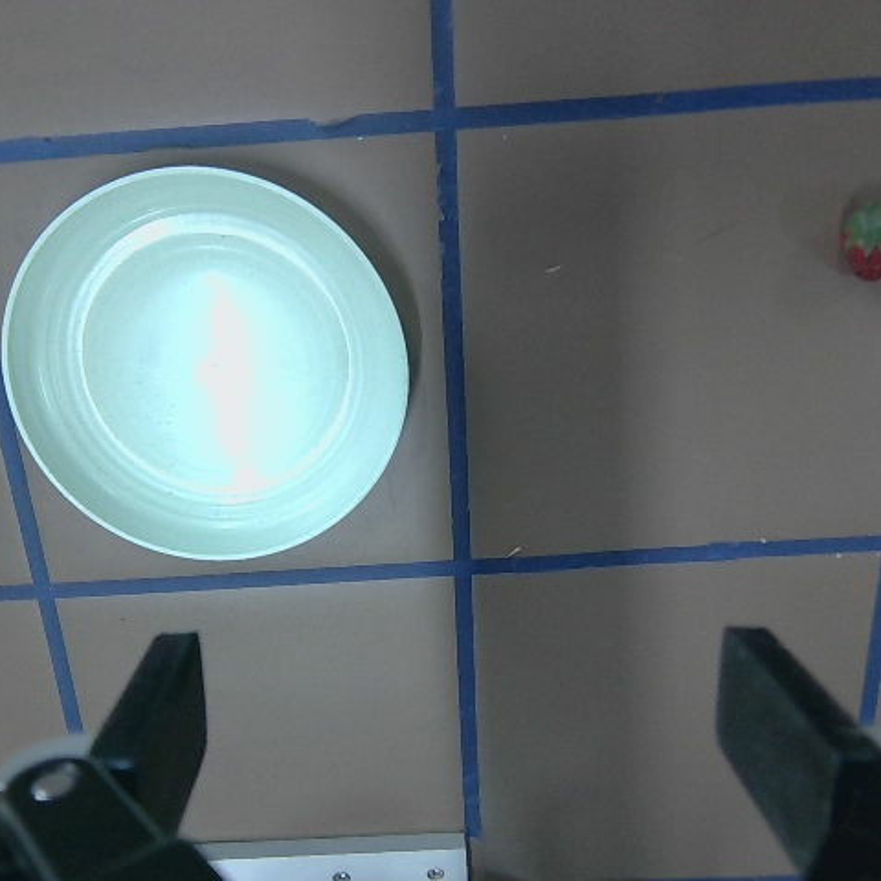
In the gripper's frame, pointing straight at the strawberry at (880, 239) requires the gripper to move up.
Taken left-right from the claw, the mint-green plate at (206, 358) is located 4.5 inches left.
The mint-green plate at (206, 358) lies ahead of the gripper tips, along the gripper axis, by 11.1 inches.
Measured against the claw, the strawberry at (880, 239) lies right.
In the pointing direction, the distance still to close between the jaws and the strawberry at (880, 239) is 10.1 inches.
